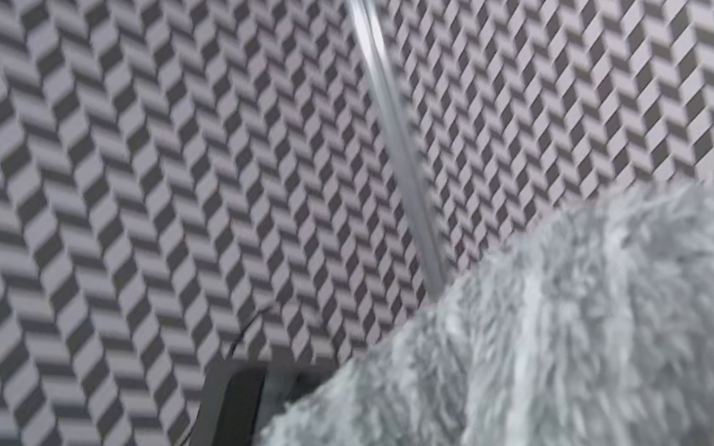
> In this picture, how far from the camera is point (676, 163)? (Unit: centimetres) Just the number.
52.6
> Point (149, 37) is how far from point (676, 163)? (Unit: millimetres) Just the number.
565
